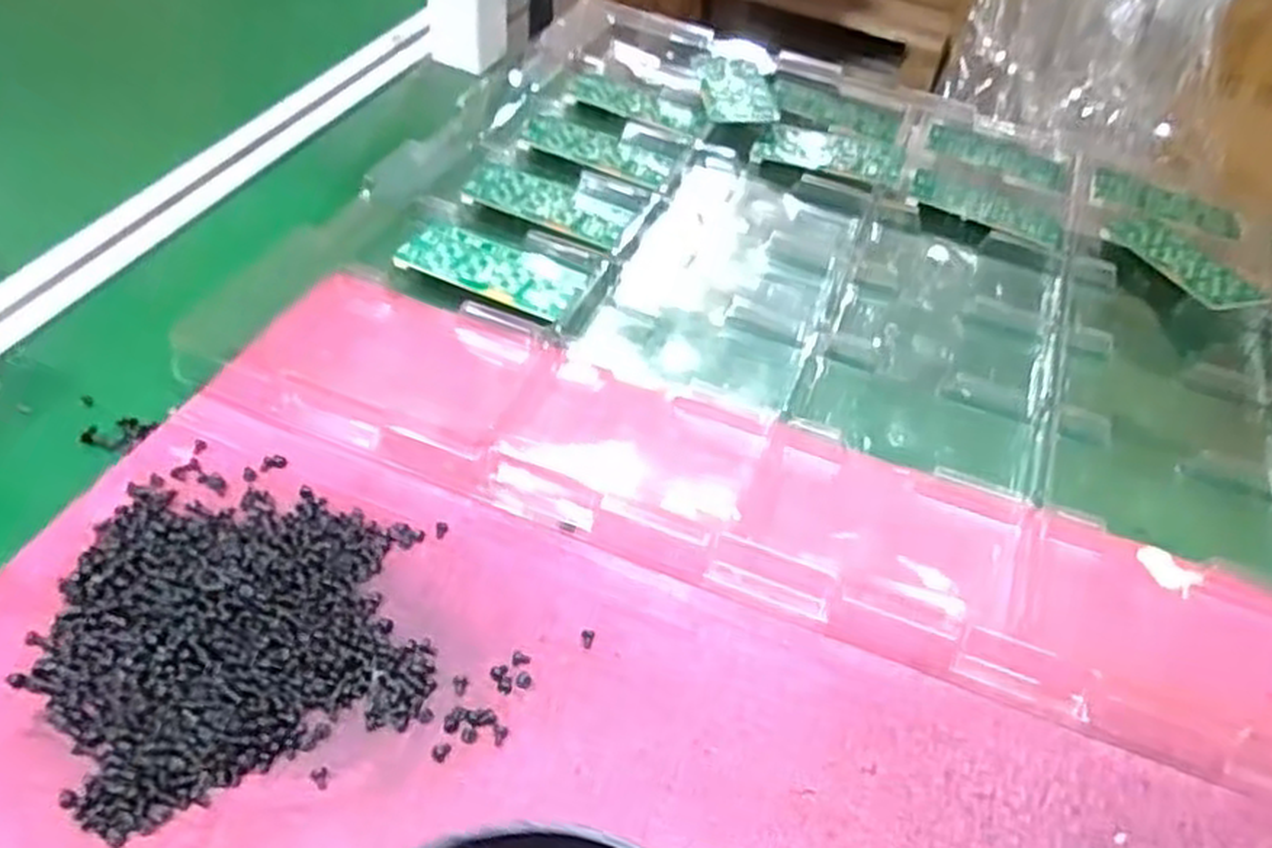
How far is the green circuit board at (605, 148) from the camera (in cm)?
58.0
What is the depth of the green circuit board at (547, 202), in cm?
53.4
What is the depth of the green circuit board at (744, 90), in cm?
64.6
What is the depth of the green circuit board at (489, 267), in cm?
48.6
